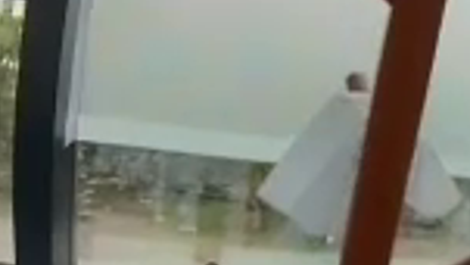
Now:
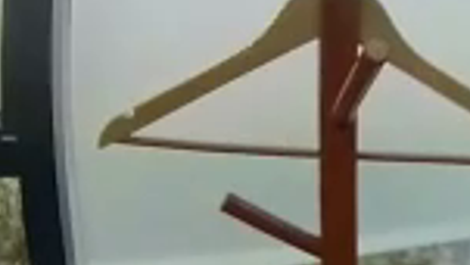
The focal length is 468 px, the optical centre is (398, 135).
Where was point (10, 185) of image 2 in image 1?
[16, 13]
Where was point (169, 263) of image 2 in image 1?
[170, 131]
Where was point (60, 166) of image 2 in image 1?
[73, 7]
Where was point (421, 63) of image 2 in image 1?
out of view
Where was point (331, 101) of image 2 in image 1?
out of view
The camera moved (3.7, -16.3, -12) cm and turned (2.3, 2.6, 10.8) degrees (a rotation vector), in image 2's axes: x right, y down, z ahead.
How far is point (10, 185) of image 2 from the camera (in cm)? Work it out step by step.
Match in image 1: (16, 13)
Lens distortion: too large to triangulate
Depth: about 82.9 cm
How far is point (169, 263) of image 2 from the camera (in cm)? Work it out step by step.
Match in image 1: (170, 131)
Lens distortion: too large to triangulate
Depth: about 97.3 cm
